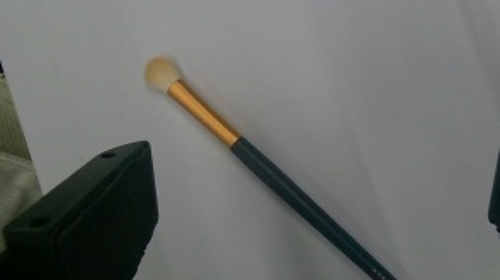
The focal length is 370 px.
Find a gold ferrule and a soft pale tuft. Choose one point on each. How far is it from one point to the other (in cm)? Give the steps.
Gold ferrule: at (179, 92), depth ≈ 14.5 cm
Soft pale tuft: at (162, 75), depth ≈ 14.5 cm
Difference in the image plane ≈ 1.0 cm
Depth difference = 14.5 − 14.5 = 0.0 cm
Straight-line distance = √(difference in the image plane² + depth difference²) = √(1.0² + 0.0²) = 1.0 cm
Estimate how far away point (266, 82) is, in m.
0.151
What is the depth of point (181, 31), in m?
0.153
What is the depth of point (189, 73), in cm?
15.2
